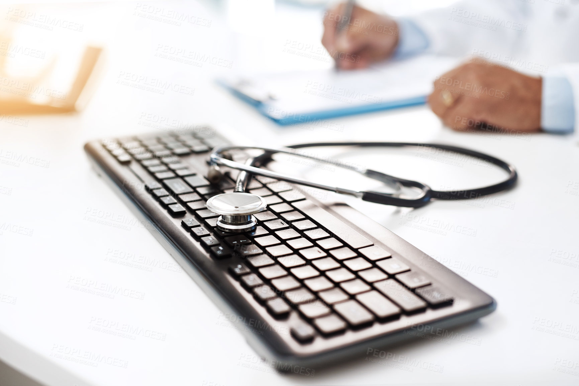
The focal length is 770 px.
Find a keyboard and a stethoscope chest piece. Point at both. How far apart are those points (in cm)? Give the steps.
Keyboard: pixel (284, 257), depth ≈ 55.7 cm
Stethoscope chest piece: pixel (236, 211), depth ≈ 58.5 cm
Offset in the image plane ≈ 4.9 cm
Depth offset = 58.5 - 55.7 = 2.8 cm
Straight-line distance = √(offset in the image plane² + depth offset²) = √(4.9² + 2.8²) = 5.6 cm
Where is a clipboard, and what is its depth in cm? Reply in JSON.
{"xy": [339, 90], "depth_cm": 105.1}
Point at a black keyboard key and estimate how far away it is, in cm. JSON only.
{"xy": [332, 224], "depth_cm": 60.6}
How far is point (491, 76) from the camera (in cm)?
92.6
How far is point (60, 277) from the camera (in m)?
0.575
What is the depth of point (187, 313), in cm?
53.9
